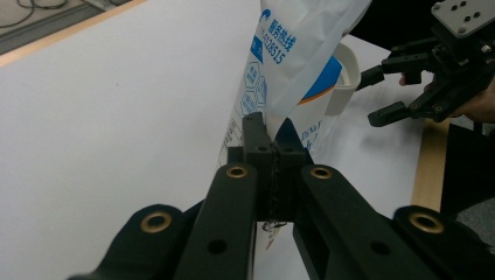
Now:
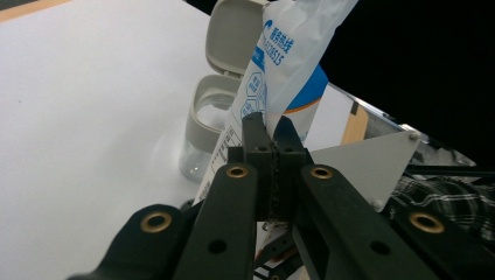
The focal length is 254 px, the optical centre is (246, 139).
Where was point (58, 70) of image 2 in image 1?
[144, 57]
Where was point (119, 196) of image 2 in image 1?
[210, 163]
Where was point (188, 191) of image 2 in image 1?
hidden
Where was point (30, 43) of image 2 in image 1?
[119, 37]
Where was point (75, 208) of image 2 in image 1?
[172, 172]
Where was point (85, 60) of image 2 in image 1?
[164, 47]
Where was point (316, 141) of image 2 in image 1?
hidden
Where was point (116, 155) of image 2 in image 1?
[202, 127]
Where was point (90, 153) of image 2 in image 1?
[179, 125]
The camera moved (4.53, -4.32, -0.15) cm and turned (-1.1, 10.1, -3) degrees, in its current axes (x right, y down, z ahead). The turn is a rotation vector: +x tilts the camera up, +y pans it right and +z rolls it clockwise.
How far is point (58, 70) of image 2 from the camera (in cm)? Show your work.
Same point in image 1: (144, 57)
Lens distortion: small
Corrected for the turn = (144, 57) rotated by (1.1, -10.1, 3) degrees = (92, 37)
Parallax in x = 92 − 58 = 34 px
Pixels from centre = 92 − 246 = -154 px
Depth = (focal length × move right − pixels from centre × move ahead) / parallax = (254 × 4.53 − (-154) × (-0.15)) / 34 = (1150.62 − 23.1) / 34 = 1127.52 / 34 = 33.2 cm
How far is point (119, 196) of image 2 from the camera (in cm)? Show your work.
Same point in image 1: (210, 163)
Lens distortion: small
Corrected for the turn = (210, 163) rotated by (1.1, -10.1, 3) degrees = (162, 156)
Parallax in x = 162 − 119 = 43 px
Pixels from centre = 162 − 246 = -84 px
Depth = (focal length × move right − pixels from centre × move ahead) / parallax = (254 × 4.53 − (-84) × (-0.15)) / 43 = (1150.62 − 12.6) / 43 = 1138.02 / 43 = 26.5 cm
